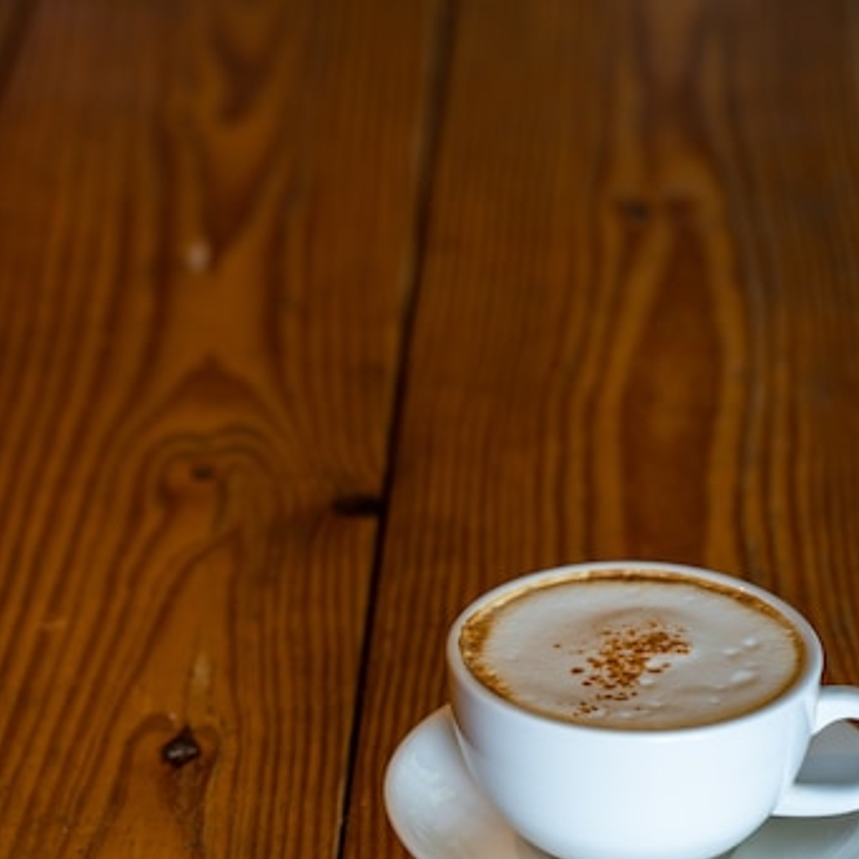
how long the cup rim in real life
0.103 m
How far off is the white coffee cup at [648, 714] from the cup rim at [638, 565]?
0.087 m
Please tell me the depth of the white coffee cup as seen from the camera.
0.870 m
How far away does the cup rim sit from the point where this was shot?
0.948 m
